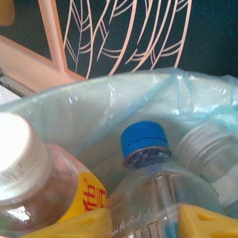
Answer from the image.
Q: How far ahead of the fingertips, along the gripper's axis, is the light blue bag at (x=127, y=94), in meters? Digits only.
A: 0.083
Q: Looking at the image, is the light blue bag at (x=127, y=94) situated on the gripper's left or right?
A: left
